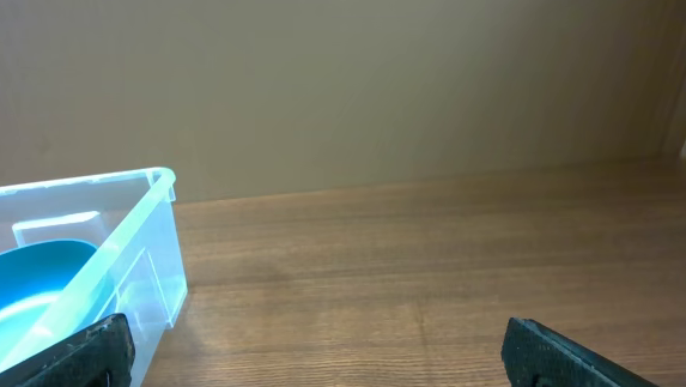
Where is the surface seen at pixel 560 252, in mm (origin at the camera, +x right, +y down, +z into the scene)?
(239, 64, 433)

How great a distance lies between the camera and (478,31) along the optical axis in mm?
551

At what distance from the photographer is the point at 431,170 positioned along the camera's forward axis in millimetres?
641

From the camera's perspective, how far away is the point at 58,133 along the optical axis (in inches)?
22.95

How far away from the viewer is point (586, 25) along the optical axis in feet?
1.820

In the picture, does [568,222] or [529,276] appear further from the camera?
[568,222]

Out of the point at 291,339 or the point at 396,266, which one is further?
the point at 396,266

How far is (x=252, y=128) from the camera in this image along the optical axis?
595 mm

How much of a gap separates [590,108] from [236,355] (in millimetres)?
611

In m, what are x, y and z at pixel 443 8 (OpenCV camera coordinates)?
(0.138, -0.253, 0.535)

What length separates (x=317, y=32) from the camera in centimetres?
53.9

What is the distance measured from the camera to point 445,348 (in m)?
0.327

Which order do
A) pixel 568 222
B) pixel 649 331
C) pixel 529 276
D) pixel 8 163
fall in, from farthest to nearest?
pixel 8 163
pixel 568 222
pixel 529 276
pixel 649 331

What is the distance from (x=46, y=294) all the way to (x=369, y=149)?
0.449 meters

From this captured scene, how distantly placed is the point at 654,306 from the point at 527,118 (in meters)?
0.337

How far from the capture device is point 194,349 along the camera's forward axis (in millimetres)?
347

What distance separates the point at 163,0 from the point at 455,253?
19.61 inches

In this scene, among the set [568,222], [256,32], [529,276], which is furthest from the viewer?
[256,32]

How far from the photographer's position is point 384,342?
338 millimetres

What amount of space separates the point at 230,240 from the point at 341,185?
0.690 feet

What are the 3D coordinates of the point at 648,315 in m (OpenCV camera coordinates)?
(0.262, 0.105, 0.341)

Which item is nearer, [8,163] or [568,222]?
[568,222]

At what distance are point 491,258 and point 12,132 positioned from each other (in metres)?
0.712
